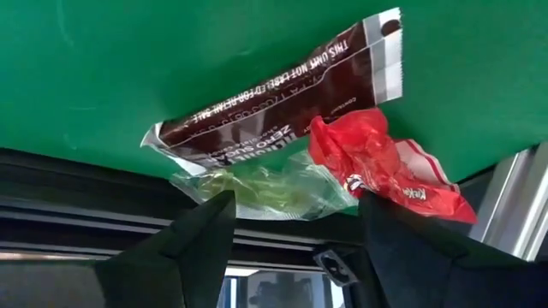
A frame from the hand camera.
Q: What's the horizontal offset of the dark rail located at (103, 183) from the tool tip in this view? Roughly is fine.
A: Left 3 inches.
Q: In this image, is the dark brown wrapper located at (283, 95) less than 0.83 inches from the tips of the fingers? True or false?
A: False.
